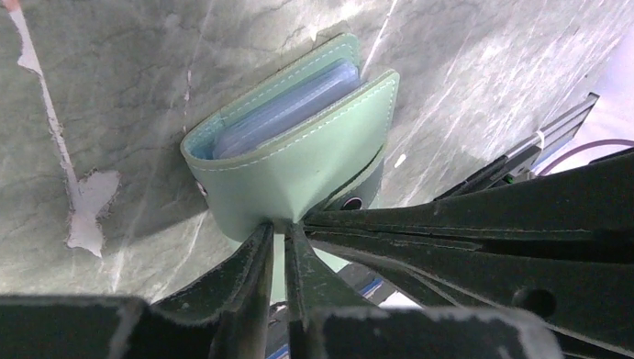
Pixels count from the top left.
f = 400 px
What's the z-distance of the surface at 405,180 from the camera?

26.8 cm

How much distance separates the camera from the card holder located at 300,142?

12.4 cm

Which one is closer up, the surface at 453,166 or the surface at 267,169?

the surface at 267,169

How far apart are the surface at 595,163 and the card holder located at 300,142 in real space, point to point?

8.0 cm

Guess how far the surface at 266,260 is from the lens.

11.9 cm

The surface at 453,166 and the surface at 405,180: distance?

7.3 cm

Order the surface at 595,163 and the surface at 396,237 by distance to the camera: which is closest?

the surface at 595,163

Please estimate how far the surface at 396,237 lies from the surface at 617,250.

5.7 cm

